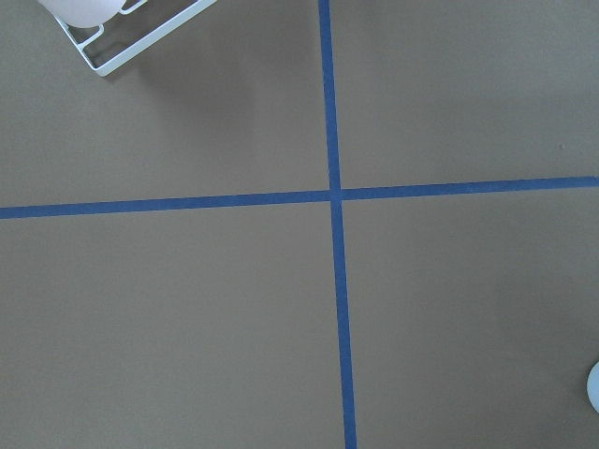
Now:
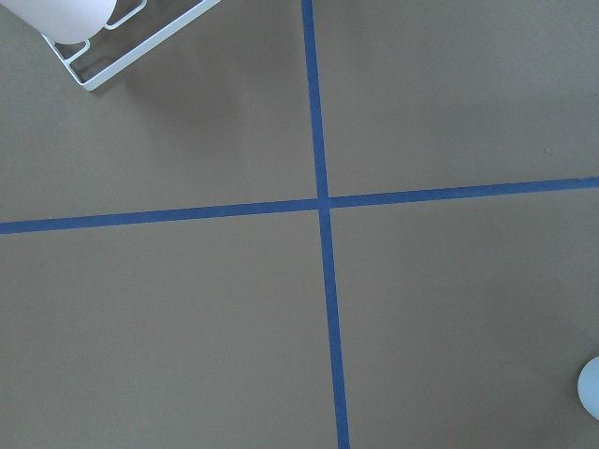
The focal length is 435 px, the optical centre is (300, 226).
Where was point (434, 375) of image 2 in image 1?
[443, 371]
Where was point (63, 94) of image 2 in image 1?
[75, 78]
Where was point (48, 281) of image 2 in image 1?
[56, 266]
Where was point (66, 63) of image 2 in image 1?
[80, 47]
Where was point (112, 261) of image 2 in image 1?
[122, 248]
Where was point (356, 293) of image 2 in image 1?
[366, 286]
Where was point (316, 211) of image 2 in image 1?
[328, 203]
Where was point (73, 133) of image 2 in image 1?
[85, 118]
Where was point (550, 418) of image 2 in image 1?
[559, 417]
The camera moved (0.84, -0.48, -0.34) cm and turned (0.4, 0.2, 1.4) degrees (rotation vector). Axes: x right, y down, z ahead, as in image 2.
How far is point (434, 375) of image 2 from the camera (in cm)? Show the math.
In image 1: (443, 371)
Lens distortion: small
Corrected for the turn = (443, 371) rotated by (-0.4, -0.2, -1.4) degrees = (445, 371)
Shift in x = 445 − 434 = 11 px
Pixels from centre = 445 − 300 = 145 px
Depth = (focal length × move right − pixels from centre × move ahead) ÷ shift = (435 × 0.84 − 145 × (-0.34)) ÷ 11 = (365.4 − (-49.3)) ÷ 11 = 414.7 ÷ 11 = 37.7 cm
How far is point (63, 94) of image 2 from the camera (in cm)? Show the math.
In image 1: (75, 78)
Lens distortion: small
Corrected for the turn = (75, 78) rotated by (-0.4, -0.2, -1.4) degrees = (70, 87)
Shift in x = 70 − 63 = 7 px, too small to triangulate
Depth ≈ 39.7 cm
